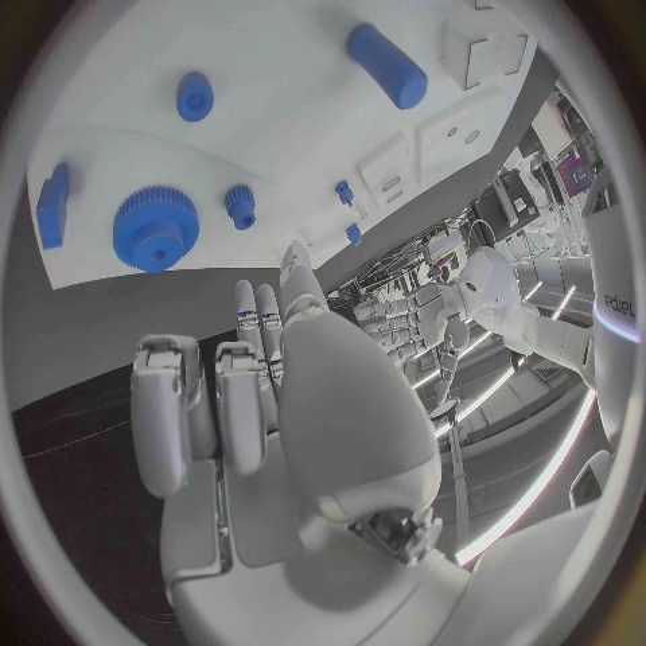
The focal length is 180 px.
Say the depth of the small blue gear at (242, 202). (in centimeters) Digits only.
11.0
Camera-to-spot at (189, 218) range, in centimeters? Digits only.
9.5
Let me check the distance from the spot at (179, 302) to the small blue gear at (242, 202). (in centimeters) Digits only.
16.9
